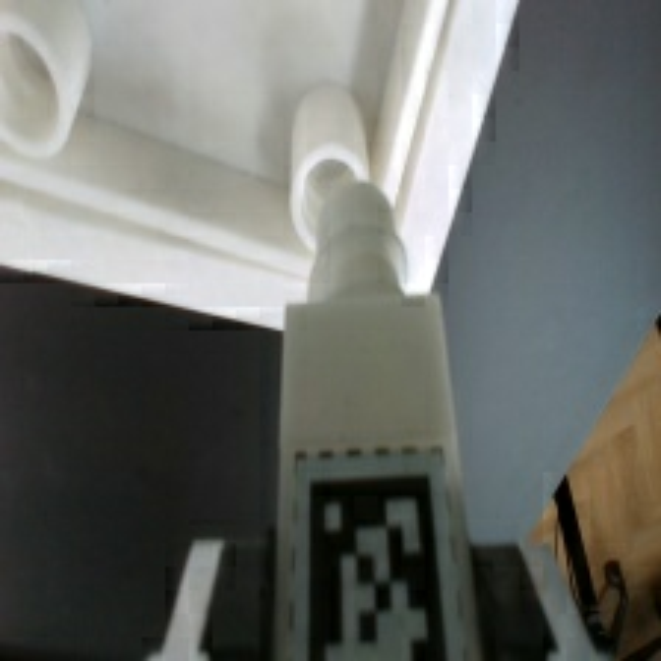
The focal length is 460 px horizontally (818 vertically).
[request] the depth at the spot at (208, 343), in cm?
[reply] 26.1
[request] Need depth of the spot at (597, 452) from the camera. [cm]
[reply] 169.6
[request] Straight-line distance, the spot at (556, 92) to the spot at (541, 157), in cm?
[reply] 1.9
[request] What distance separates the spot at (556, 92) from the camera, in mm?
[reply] 204
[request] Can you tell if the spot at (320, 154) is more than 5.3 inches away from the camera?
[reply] yes
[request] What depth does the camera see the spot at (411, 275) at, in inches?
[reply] 8.0
